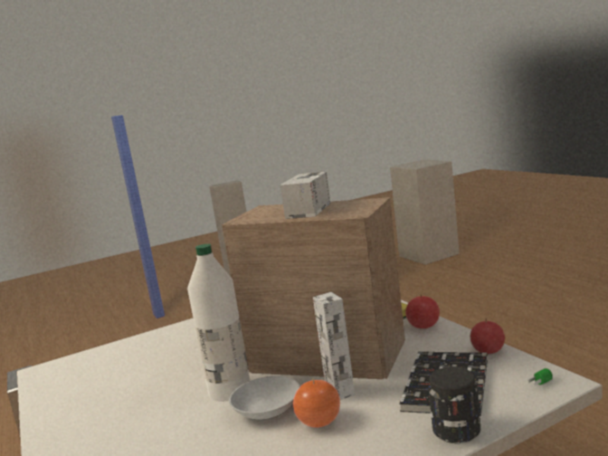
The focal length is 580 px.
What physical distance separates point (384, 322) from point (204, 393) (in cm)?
39.9

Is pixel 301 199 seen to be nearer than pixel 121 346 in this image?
Yes

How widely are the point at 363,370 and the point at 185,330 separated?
0.597m

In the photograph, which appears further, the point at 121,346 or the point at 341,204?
the point at 121,346

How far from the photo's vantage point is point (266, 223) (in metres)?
1.158

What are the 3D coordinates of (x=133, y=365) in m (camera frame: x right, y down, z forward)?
(-0.404, 0.326, 1.403)

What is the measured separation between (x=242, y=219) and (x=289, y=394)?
1.212ft

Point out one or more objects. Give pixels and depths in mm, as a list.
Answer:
- box (334,343): 1075 mm
- bottle (217,326): 1129 mm
- charger (542,376): 1033 mm

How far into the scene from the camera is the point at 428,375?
1111 mm

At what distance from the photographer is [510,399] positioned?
101.4 cm

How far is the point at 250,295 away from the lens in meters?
1.215

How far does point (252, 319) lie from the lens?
4.031 feet

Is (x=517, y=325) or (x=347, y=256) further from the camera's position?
(x=517, y=325)

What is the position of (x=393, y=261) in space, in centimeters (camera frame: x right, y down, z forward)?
(19.1, 7.3, 123.7)

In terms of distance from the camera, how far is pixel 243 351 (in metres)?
1.179

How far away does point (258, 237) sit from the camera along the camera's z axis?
3.844ft

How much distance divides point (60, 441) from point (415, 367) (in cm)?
69.0

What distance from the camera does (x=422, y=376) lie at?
43.61 inches
